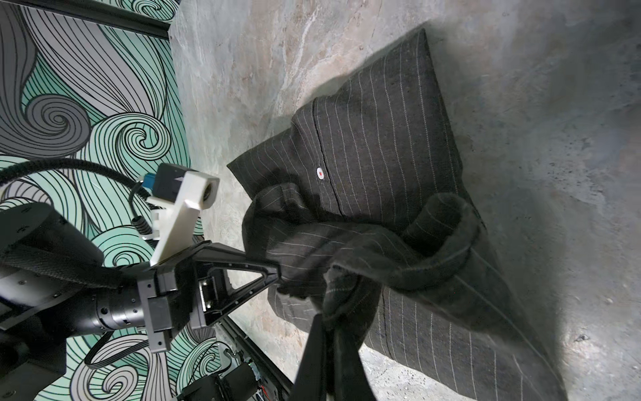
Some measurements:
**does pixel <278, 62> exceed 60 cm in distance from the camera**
no

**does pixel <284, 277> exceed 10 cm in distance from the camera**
yes

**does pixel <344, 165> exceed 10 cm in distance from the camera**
yes

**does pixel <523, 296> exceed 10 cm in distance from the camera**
yes

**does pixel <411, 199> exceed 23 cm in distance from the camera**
no

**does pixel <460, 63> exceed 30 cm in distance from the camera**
no

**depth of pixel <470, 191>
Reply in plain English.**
Close to 15.8 cm.

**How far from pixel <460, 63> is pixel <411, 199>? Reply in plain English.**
Around 9.1 cm, point to point.

